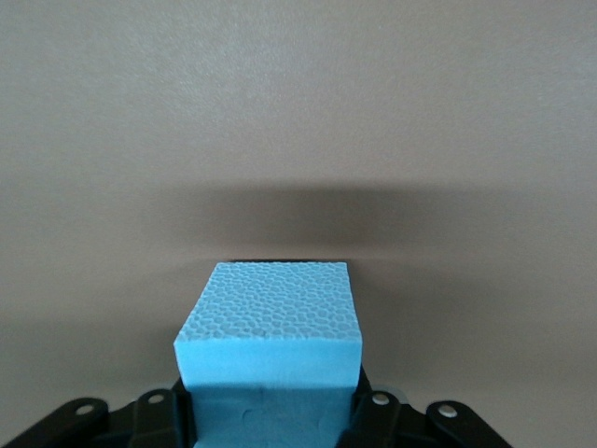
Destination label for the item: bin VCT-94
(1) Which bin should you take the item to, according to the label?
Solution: The item should go to bin VCT-94.
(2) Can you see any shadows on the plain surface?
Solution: Yes, there are soft shadows on the surface.
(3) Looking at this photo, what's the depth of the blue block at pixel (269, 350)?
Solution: approximately 11.3 centimeters
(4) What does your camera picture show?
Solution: It shows a light blue, foam-like block between the black parts of a gripper, against a plain greyish surface.
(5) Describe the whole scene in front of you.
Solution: A light blue block with a pebbled, foam-like top sits at the bottom centre of the view, between black gripper parts with metal fasteners. Behind it is a plain greyish-beige surface with soft, dark shadows around the block. Nothing else is in view.
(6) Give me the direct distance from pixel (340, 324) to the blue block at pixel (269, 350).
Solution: approximately 2.5 centimeters
